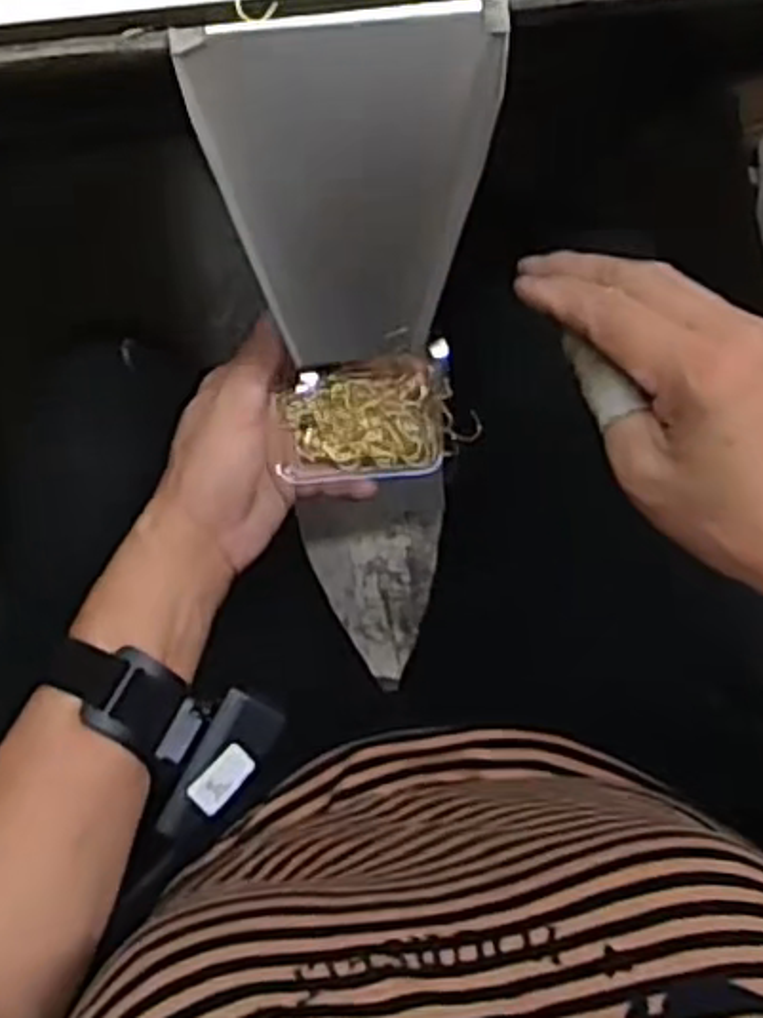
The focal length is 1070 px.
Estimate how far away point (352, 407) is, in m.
0.504
